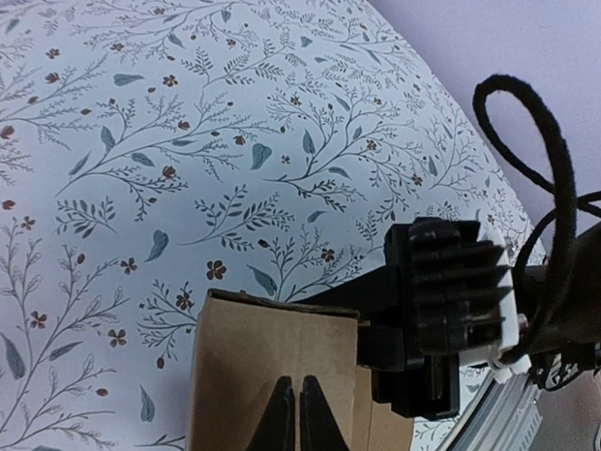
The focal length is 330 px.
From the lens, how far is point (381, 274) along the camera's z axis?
0.482 ft

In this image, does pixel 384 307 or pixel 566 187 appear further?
pixel 384 307

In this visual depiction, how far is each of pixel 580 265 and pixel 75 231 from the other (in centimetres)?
31.5

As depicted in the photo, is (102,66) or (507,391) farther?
(507,391)

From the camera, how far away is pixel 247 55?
35.9 cm

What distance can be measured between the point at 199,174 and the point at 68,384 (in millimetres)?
202

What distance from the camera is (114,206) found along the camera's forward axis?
0.234m

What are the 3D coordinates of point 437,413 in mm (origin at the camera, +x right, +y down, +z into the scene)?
(62, 85, 124)

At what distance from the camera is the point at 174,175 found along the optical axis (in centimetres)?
26.7

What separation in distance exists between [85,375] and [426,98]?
0.580 metres

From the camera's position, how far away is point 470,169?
48.0 centimetres

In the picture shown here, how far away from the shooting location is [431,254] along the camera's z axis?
0.074 m

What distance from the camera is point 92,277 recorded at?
8.20 inches

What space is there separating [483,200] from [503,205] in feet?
0.219

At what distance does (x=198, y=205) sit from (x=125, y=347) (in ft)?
0.423

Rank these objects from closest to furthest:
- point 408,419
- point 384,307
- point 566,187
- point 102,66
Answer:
point 566,187 → point 384,307 → point 408,419 → point 102,66

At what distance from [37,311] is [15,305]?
1.9 cm

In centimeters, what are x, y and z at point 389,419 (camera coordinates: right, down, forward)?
(6.5, 14.0, 20.5)

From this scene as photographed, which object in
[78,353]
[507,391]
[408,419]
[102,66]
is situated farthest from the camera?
[507,391]

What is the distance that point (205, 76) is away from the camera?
32.0 cm

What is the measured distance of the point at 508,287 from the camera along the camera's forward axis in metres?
0.067

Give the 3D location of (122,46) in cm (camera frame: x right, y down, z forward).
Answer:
(-19.5, -19.5, 28.9)

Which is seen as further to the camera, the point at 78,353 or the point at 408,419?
the point at 408,419
